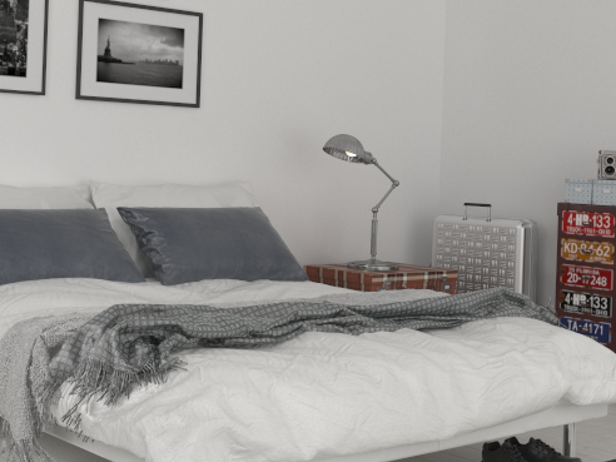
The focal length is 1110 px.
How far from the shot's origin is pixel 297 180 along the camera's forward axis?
20.1 ft

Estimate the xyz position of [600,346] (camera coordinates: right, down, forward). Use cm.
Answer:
(106, 41, 413)

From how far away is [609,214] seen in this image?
5718 millimetres

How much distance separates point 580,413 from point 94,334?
179 cm

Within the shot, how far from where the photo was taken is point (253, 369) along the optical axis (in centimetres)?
313

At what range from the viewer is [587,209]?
19.1ft

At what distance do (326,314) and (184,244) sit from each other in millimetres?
1235

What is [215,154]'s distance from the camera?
5.74 m

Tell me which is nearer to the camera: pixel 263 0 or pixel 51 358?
pixel 51 358

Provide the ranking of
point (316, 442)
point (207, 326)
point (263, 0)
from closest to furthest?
1. point (316, 442)
2. point (207, 326)
3. point (263, 0)

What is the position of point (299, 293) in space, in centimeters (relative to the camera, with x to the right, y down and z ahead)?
(-3, 25, 454)

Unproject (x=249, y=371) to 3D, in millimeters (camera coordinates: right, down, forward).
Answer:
(-163, 389, 3122)

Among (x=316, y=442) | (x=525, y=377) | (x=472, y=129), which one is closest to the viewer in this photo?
(x=316, y=442)

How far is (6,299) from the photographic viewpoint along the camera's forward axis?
408cm

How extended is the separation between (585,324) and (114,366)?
3.34 m

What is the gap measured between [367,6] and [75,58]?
1.97 metres

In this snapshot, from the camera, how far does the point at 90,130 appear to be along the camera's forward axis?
17.2 feet

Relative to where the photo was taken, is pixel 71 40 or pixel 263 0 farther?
pixel 263 0

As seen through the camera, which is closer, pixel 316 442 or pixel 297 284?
pixel 316 442

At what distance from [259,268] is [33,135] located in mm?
1205

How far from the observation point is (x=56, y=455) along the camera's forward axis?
4077 mm

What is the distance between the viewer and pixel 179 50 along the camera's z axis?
5530mm

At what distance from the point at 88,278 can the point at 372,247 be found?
1.87m
